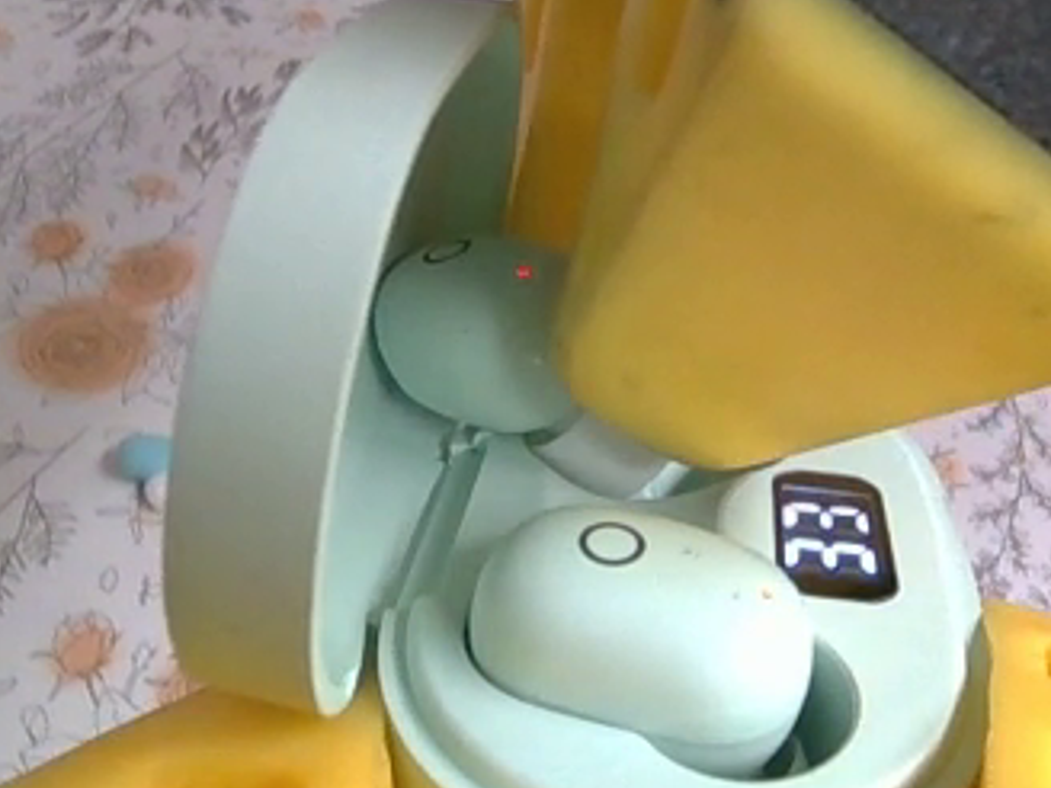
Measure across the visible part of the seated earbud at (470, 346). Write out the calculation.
True span ≈ 1.3 cm
Endpoints: (464, 242), (476, 425)
Span in the image = √((476 − 464)² + (425 − 242)²) = 183 px
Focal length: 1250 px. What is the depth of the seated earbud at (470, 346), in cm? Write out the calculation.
Distance from the camera = focal length × true span ÷ span in the image = 1250 × 1.3 ÷ 183 = 8.9 cm
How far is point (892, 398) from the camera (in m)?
0.078
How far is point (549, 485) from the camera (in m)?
0.090
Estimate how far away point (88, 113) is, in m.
0.525
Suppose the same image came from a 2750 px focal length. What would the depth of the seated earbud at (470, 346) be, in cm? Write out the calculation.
Distance from the camera = focal length × true span ÷ span in the image = 2750 × 1.3 ÷ 183 = 19.5 cm
